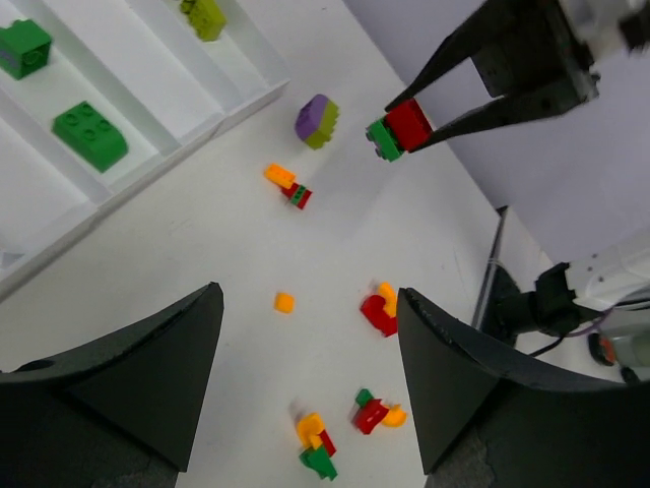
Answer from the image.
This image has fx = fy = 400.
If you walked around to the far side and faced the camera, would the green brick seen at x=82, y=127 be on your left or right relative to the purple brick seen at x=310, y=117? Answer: right
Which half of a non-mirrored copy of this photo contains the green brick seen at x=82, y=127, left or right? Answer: left
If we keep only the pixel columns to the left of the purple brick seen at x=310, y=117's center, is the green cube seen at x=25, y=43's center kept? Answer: yes
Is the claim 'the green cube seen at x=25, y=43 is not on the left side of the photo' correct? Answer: no
